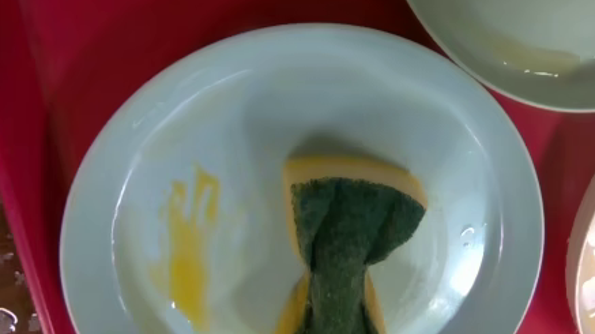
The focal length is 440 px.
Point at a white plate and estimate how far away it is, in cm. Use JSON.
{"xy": [315, 87], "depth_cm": 16.5}
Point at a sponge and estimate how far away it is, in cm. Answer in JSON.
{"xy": [354, 198], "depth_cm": 15.3}
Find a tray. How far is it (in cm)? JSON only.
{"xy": [64, 37], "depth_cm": 14.6}
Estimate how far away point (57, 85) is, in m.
0.150
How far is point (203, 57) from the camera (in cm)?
14.0
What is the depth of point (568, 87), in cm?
18.1
